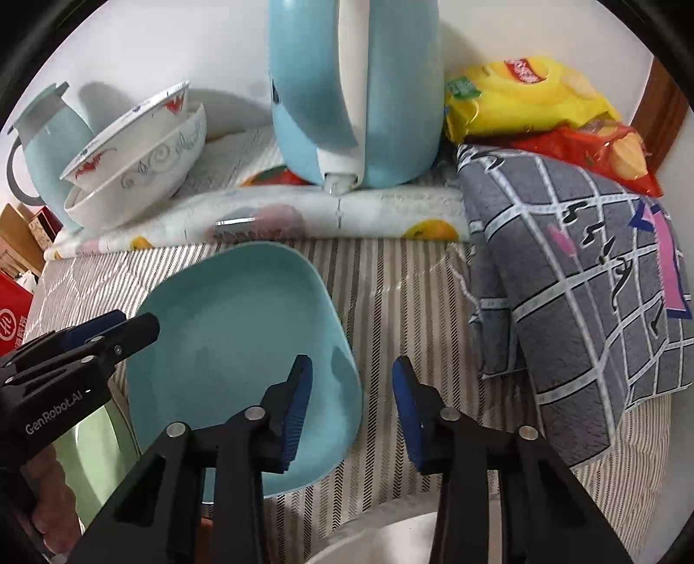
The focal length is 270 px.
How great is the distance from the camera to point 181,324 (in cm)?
14.8

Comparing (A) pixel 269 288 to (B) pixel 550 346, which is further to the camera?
(A) pixel 269 288

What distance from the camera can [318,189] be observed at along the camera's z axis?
0.586 ft

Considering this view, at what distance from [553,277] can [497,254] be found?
0.104 ft

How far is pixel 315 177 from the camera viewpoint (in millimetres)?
183

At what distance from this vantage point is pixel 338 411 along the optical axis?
11.9 cm

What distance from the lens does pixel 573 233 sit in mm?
114

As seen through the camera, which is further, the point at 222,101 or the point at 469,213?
the point at 222,101

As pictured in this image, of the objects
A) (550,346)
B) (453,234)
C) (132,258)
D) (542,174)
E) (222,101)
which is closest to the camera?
(550,346)

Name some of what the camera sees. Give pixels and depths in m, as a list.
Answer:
- grey checked cloth (577, 278): 0.100 m
- light-blue square plate (243, 347): 0.146 m

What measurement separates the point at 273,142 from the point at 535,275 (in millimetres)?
279

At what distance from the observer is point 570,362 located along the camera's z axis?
0.275 feet

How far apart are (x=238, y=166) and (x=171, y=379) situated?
0.695 ft

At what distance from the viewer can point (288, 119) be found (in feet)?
0.512

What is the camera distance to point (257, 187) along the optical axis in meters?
0.199

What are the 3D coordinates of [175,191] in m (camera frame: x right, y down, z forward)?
(-0.188, -0.110, 0.221)

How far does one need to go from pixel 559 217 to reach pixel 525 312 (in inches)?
2.64

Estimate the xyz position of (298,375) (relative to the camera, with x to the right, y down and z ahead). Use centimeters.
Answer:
(-2.0, 3.0, 9.4)
